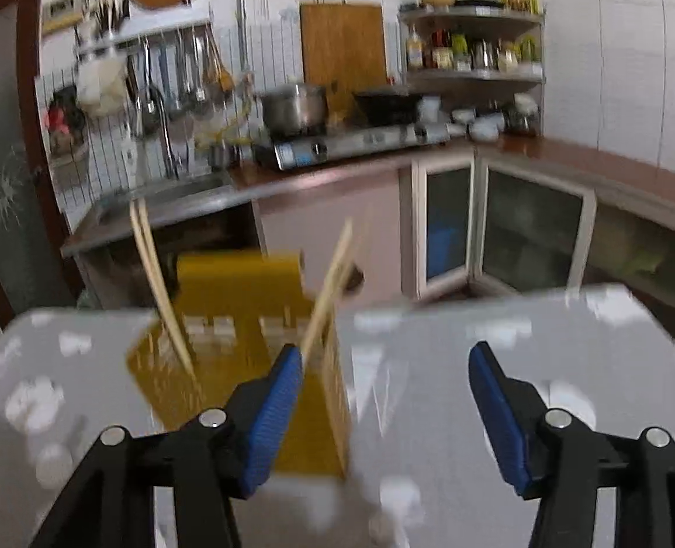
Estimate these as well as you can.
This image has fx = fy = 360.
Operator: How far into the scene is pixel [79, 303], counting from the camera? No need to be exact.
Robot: About 1.2 metres
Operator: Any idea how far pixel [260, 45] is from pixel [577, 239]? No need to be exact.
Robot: About 1.5 metres
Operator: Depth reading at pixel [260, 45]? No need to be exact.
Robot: About 1.3 metres
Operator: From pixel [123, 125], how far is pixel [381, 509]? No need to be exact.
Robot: About 1.6 metres
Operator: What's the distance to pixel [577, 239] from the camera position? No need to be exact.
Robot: About 1.0 metres
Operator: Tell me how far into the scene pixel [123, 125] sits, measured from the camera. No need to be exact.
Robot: About 1.2 metres
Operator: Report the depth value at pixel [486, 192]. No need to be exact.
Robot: About 1.4 metres
